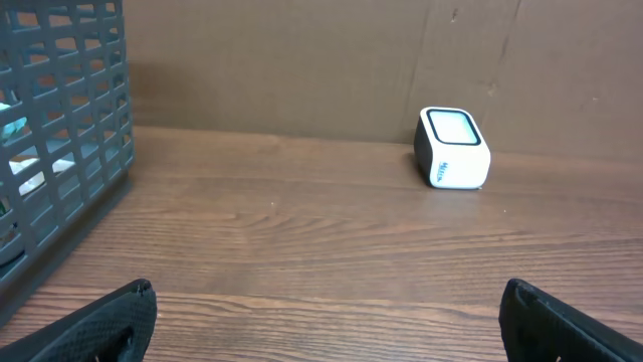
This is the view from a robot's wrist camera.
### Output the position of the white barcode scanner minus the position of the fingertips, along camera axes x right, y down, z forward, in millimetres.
(187, -79, 371)

